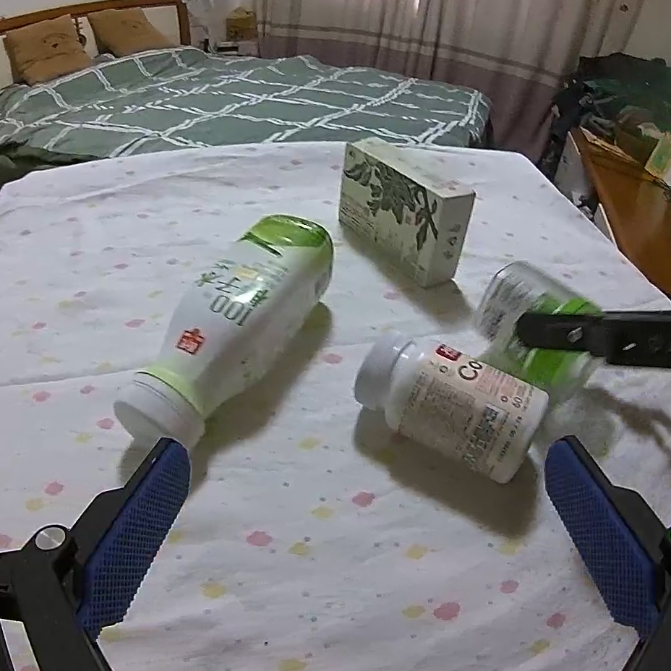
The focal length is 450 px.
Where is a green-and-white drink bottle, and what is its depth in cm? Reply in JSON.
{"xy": [236, 317], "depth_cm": 19.1}
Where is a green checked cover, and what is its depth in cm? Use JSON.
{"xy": [222, 100], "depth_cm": 138.2}
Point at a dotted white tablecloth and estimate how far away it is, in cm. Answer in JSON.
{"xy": [294, 570], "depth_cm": 15.2}
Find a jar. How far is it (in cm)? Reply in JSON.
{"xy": [507, 298], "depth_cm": 22.3}
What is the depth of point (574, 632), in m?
0.136
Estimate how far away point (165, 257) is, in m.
0.298
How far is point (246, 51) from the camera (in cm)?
285.6
